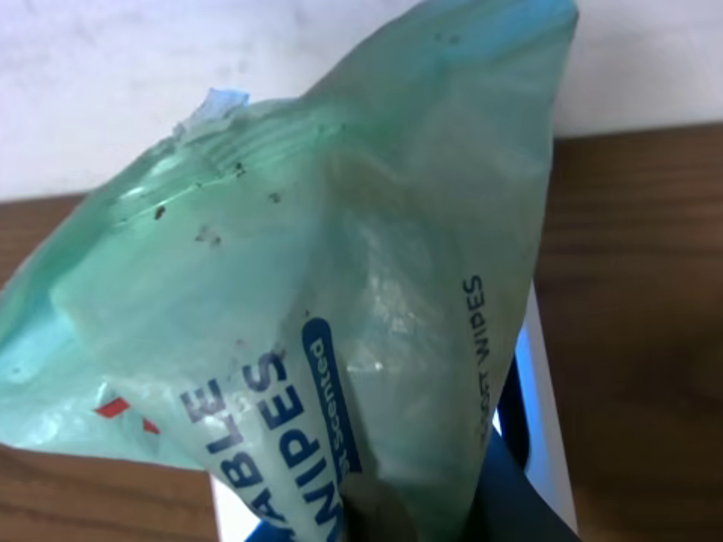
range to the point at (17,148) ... 21.2 cm
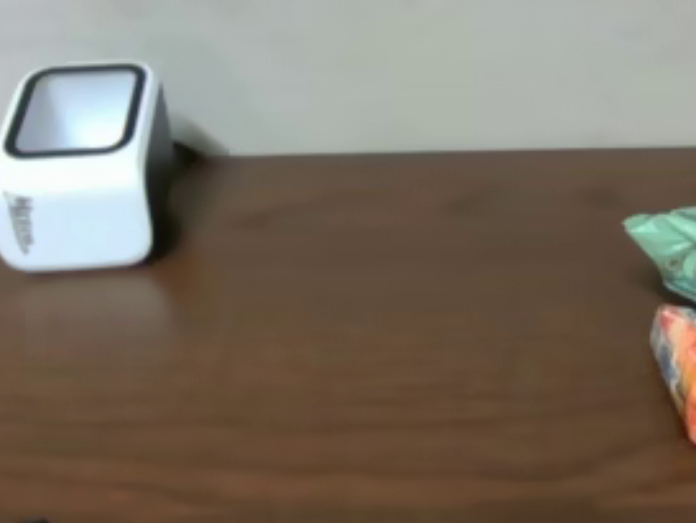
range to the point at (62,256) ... 49.1 cm
